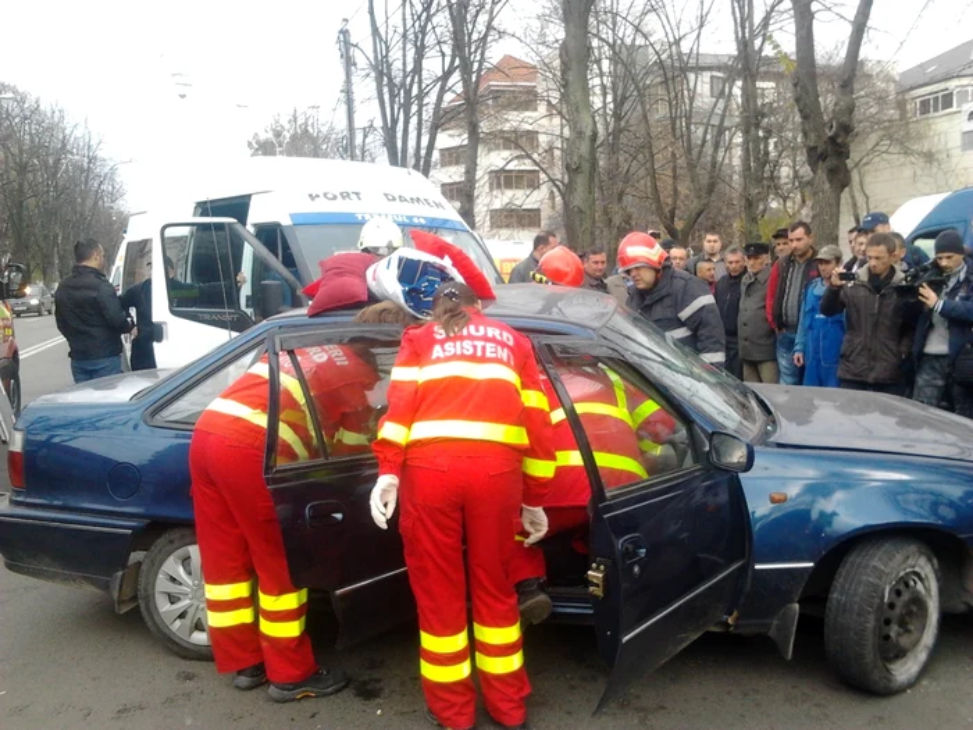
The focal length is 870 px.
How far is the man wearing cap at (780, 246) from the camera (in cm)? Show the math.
Edges: (779, 228), (780, 258)
Physical size ≈ 27.8 cm
Apparent size = √((780 - 779)² + (258 - 228)²) = 30 px
Depth = focal length × physical size / apparent size = 870 × 27.8 / 30 = 806.2 cm
